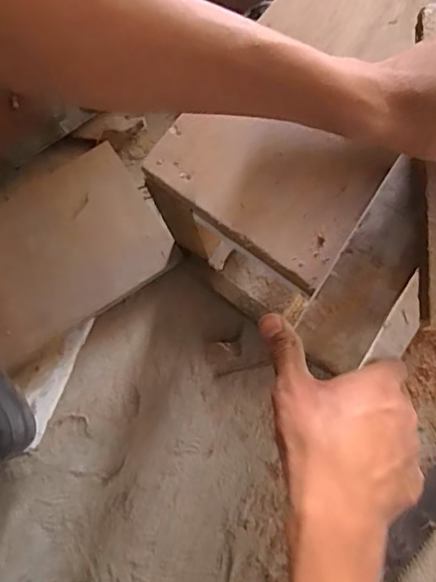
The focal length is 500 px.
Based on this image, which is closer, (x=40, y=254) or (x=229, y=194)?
(x=229, y=194)

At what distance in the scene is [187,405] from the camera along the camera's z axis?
576mm

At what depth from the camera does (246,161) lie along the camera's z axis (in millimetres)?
405

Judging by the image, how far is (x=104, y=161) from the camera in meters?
0.617

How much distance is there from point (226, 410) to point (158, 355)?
10.2 cm

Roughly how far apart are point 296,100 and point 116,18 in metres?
0.102

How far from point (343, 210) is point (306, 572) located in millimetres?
262

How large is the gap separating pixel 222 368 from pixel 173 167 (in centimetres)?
26.1

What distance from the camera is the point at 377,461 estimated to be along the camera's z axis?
0.255m

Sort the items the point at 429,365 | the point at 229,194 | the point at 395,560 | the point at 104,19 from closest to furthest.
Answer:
the point at 104,19
the point at 229,194
the point at 395,560
the point at 429,365

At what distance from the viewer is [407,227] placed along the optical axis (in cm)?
35.8

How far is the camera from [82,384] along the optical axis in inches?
22.96

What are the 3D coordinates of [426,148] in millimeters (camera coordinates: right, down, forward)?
(122, -83, 290)

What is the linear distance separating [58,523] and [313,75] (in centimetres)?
51.8

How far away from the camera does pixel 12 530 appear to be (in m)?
0.555

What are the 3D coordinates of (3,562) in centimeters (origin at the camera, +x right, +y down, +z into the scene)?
(-23.2, 29.5, 54.9)

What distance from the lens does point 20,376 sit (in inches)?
23.17

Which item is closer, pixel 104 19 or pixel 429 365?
pixel 104 19

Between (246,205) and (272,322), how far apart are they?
114 mm

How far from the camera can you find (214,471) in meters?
0.558

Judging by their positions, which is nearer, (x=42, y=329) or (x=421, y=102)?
(x=421, y=102)

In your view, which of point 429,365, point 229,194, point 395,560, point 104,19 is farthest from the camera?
point 429,365

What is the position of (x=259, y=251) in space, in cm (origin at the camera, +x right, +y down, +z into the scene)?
(3.3, -3.1, 39.1)
